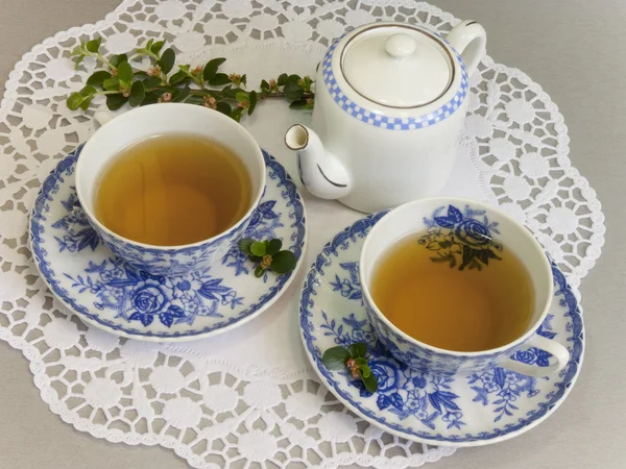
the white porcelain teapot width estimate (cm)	11.7
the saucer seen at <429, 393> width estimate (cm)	13.2
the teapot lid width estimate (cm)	5.8
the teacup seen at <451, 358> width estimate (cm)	8.5
